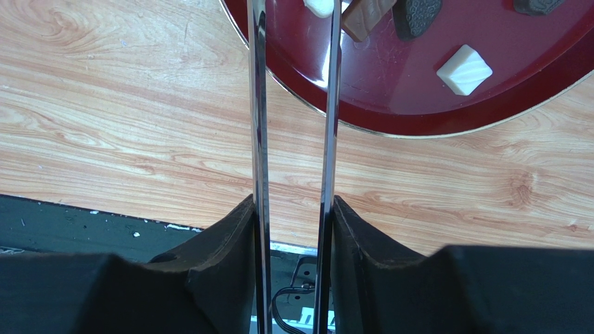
Query: Looking at this photo, is the spot at pixel (237, 254) farther from the camera than the spot at pixel (454, 114)? (Y/N)
Result: N
Query: Guess how far the spot at pixel (36, 53) is from the lens. Round it.
Result: Roughly 22 cm from the viewpoint.
Query: Nearer to camera: the spot at pixel (574, 217), or the spot at pixel (362, 136)?
Result: The spot at pixel (362, 136) is the nearer one.
